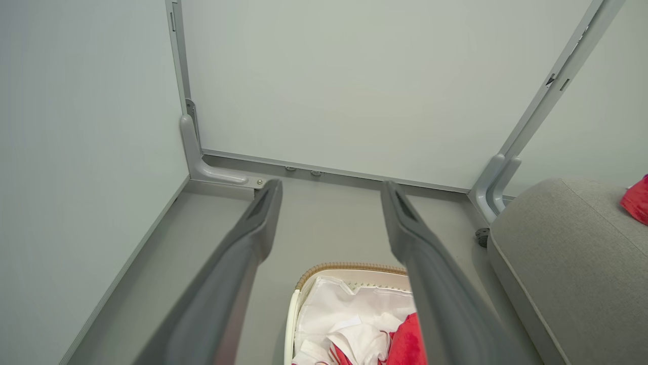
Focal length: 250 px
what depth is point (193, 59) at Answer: 24.4 in
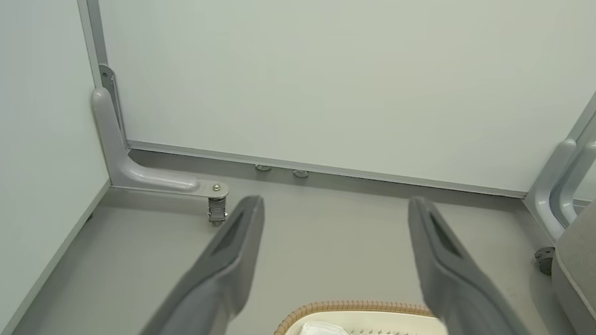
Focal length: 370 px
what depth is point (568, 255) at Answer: 23.3 in
